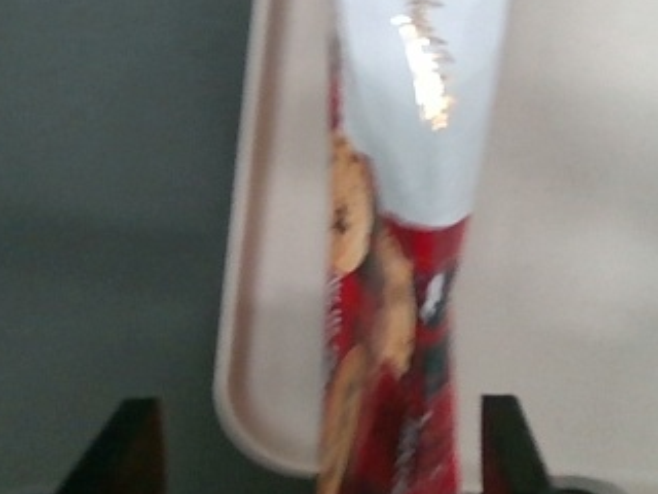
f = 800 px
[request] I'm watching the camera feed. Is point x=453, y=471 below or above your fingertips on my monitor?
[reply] below
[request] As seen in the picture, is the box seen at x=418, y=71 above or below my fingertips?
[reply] above
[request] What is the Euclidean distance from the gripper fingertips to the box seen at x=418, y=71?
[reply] 75 mm
